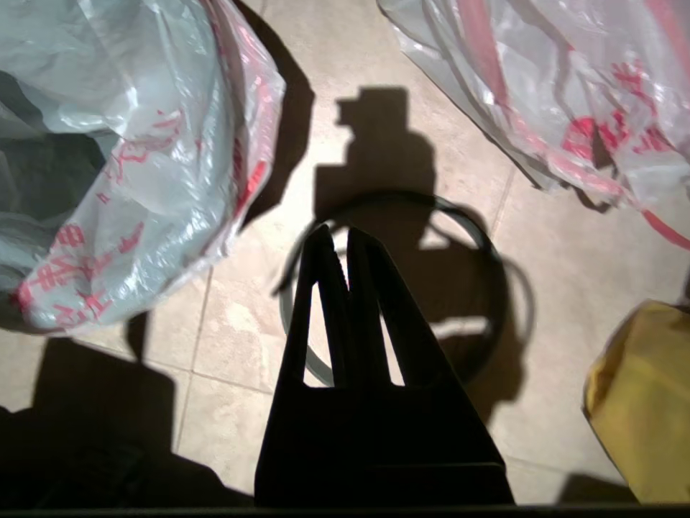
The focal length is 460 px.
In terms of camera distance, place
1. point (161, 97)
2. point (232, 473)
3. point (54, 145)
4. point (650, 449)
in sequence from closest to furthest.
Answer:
1. point (161, 97)
2. point (54, 145)
3. point (650, 449)
4. point (232, 473)

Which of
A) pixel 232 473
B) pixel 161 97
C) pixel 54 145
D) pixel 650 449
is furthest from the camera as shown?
pixel 232 473

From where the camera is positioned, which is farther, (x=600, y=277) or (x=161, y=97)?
(x=600, y=277)

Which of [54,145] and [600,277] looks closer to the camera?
[54,145]

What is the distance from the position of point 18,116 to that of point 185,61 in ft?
0.57

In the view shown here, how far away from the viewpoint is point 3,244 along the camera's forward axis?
26.4 cm

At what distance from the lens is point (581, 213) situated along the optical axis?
52.2 centimetres

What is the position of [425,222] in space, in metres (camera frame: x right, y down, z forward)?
(0.088, -0.041, 0.526)

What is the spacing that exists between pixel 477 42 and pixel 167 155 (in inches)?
9.42

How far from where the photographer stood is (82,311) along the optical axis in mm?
258

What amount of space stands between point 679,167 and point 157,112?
322 mm

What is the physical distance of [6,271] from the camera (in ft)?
0.85

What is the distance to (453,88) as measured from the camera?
0.48 m

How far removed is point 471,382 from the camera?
56.2 centimetres

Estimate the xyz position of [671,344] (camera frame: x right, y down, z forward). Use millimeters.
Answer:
(312, 82, 464)

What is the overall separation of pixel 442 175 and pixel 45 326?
0.40 meters

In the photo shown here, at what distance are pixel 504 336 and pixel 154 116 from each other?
0.45 meters

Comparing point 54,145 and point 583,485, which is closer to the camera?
point 54,145

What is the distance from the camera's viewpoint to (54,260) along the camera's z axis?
0.846ft

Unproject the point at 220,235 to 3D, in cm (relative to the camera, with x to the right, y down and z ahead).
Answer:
(-7.2, -1.3, 25.9)

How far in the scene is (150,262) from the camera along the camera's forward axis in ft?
0.84

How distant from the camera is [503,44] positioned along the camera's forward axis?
336 mm

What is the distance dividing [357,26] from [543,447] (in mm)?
533
